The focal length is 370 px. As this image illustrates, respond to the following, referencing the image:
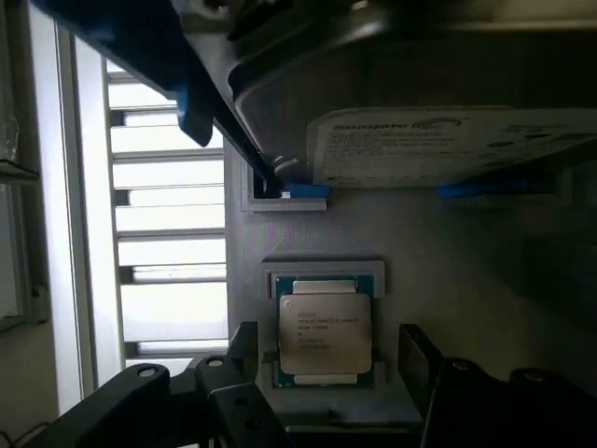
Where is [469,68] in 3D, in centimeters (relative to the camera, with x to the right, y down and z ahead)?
(2.0, -1.8, 4.2)

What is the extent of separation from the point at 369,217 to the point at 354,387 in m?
0.08

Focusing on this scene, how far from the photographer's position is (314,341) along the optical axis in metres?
0.17

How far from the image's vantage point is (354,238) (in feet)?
0.58

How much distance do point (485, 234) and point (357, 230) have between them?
0.06 metres

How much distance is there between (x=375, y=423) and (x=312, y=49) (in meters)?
0.19

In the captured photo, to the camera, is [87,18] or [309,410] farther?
[309,410]

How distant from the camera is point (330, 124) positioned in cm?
6.3

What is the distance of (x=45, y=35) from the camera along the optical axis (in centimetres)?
18.0

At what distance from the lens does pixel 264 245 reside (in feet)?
0.58

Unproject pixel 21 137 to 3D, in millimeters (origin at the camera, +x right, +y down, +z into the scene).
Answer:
(-720, -237, 947)

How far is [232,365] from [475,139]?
8.7 cm

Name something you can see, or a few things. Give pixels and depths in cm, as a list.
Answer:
- cpu (325, 328): 16.6 cm
- grey holder (379, 278): 16.8 cm

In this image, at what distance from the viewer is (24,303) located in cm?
93.6

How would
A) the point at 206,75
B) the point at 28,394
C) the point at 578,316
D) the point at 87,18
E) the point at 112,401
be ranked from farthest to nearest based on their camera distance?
1. the point at 28,394
2. the point at 578,316
3. the point at 112,401
4. the point at 206,75
5. the point at 87,18

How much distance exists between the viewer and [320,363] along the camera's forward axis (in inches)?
6.57

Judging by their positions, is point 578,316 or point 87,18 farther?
point 578,316

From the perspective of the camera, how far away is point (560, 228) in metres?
0.17
